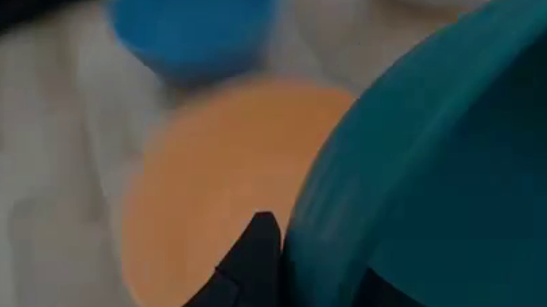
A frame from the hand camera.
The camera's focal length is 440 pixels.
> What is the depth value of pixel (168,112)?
Depth: 39.6 cm.
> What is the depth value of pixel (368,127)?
Depth: 8.0 cm.
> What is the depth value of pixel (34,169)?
Depth: 38.1 cm.
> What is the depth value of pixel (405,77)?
Depth: 8.0 cm.
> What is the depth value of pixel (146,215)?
Depth: 25.3 cm.
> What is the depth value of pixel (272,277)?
Depth: 7.2 cm.
